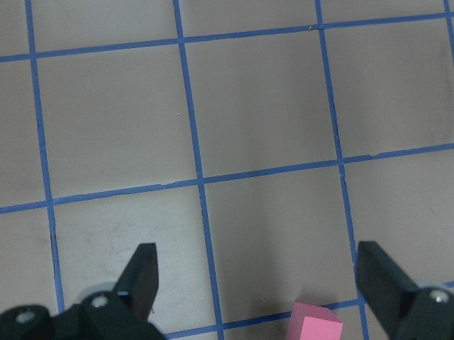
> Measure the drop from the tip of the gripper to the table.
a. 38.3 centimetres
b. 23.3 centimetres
a. 38.3 centimetres
